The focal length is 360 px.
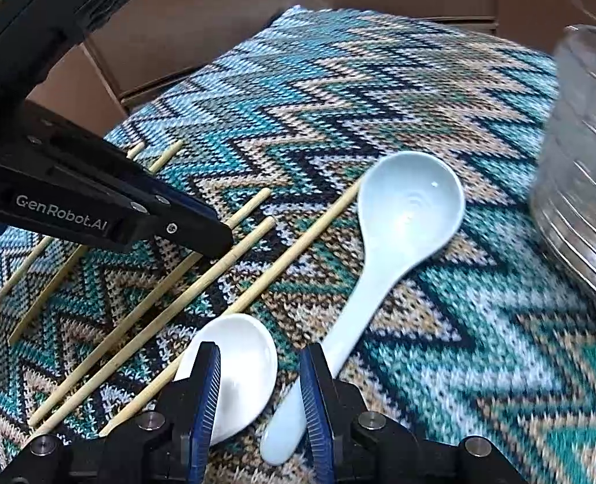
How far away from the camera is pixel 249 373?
129 mm

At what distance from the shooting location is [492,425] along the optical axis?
10.9 cm

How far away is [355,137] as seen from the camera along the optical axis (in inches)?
8.43

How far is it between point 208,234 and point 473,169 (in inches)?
5.82

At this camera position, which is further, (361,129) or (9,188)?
(361,129)

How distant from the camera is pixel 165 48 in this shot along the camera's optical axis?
399mm

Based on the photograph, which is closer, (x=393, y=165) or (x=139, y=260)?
(x=393, y=165)

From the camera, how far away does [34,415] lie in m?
0.139

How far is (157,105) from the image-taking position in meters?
0.306

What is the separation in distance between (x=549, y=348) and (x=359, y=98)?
198 millimetres

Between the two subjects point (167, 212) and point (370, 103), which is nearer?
point (167, 212)

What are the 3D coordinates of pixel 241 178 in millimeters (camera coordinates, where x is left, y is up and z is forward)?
(34, 39, 213)

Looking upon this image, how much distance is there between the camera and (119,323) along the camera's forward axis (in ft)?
0.555

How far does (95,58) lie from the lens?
1.251 feet

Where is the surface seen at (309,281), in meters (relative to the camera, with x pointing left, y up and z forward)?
(-0.005, -0.018, 0.163)

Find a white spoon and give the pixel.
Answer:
(243, 371)

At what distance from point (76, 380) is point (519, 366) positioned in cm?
21.1

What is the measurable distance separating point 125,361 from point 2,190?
0.356ft
